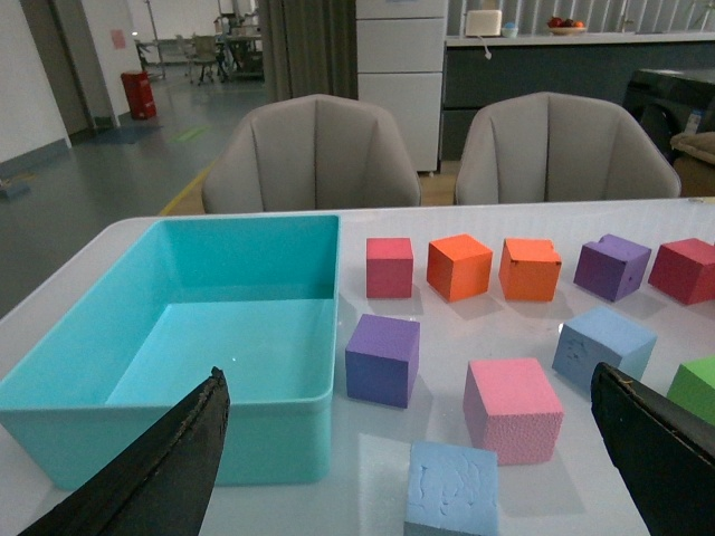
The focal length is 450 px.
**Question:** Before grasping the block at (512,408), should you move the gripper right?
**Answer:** Yes

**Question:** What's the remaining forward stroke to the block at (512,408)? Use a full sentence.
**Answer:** Measured along the approach axis, the fingertips are short of the block at (512,408) by 16.6 centimetres.

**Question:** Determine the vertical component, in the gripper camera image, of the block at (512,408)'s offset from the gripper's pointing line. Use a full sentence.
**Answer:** The vertical component of the block at (512,408)'s offset from the gripper axis, in the wrist image, is 18.9 centimetres down.

